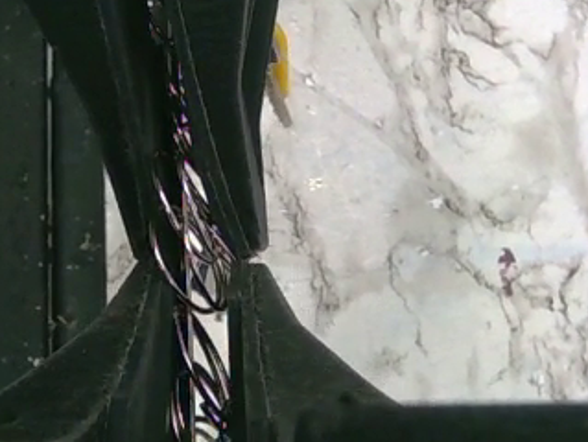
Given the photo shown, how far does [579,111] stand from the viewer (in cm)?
40.8

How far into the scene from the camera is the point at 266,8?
144mm

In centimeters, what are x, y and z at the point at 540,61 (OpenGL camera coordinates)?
(13.9, 9.0, -41.3)

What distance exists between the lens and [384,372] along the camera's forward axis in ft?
1.21

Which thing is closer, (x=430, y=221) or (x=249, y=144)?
(x=249, y=144)

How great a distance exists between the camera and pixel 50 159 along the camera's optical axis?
0.38 m

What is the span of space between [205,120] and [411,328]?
0.27 meters

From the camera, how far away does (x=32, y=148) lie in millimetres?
381

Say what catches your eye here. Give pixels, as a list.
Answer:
- yellow key [277, 76]

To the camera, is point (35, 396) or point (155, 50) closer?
point (35, 396)

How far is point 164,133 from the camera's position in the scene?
13.7 cm

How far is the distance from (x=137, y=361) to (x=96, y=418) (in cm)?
2.0

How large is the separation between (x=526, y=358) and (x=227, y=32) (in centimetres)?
30.5

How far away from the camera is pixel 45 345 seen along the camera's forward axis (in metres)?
0.36

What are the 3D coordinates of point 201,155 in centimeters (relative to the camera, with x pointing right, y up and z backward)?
(-1.7, 1.2, -13.4)

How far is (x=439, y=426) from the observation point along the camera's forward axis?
0.03 meters

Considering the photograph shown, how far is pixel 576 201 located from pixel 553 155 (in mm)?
27

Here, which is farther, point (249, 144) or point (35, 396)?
point (249, 144)
